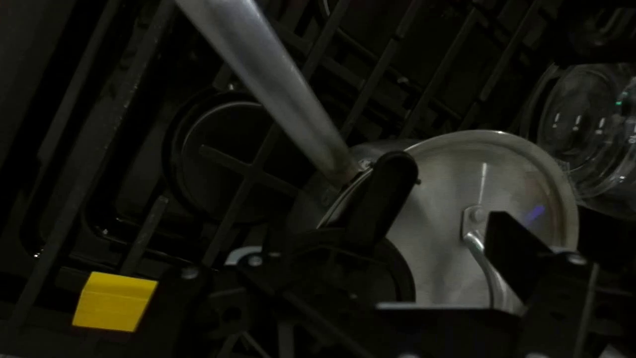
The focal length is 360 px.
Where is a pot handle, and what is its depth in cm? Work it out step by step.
Position in the image: (230, 23)
Edge pixels: (255, 97), (294, 63)
Apparent span = sqrt((294 - 255)^2 + (97 - 63)^2) = 52 px
True span ≈ 2.4 cm
Distance = focal length * true span / apparent span = 360 * 2.4 / 52 = 16.6 cm
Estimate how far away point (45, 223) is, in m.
0.282
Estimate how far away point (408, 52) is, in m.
0.330
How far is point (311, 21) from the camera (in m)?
0.304
